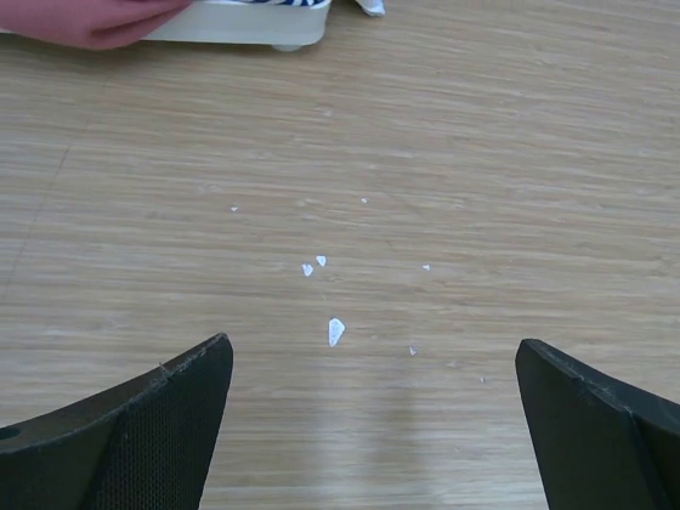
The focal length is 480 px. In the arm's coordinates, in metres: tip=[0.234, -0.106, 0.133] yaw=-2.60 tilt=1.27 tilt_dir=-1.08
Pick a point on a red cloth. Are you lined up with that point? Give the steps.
Red cloth: pixel (95, 24)
Spot straight below the gripper: (343, 411)
Offset right in the picture: about -0.149 m
Offset up in the picture: about 0.198 m
Picture right, in the arm's axes = (cos(yaw), sin(yaw)) = (cos(-2.60), sin(-2.60)) = (-0.857, -0.516)
Picture up, in the arm's axes = (-sin(yaw), cos(yaw)) = (0.516, -0.857)
Move = offset right * picture right + offset up * picture up = -0.149 * (-0.857, -0.516) + 0.198 * (0.516, -0.857) = (0.230, -0.093) m
New position = tip + move = (0.234, -0.106) + (0.230, -0.093) = (0.464, -0.199) m
Distance to move = sqrt(0.230^2 + (-0.093)^2) = 0.248 m
Lined up (within 0.02 m)? 0.248 >= 0.02, so no
